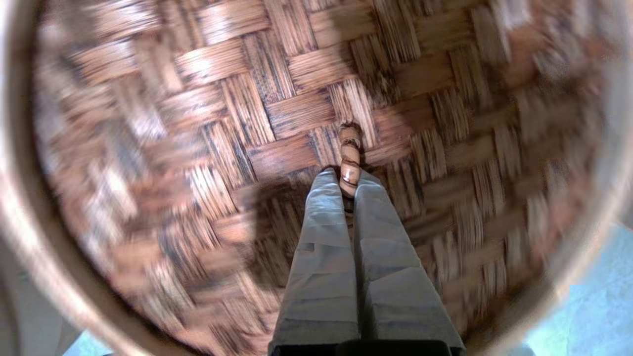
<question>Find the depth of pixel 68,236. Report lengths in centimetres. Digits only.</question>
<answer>14.8</answer>
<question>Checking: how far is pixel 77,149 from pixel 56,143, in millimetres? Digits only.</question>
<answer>8</answer>
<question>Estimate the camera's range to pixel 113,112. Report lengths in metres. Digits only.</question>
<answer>0.140</answer>
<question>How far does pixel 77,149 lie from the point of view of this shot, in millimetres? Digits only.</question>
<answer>143</answer>
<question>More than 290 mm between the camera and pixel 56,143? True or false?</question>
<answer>false</answer>
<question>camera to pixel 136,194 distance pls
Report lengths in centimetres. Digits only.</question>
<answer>15.0</answer>
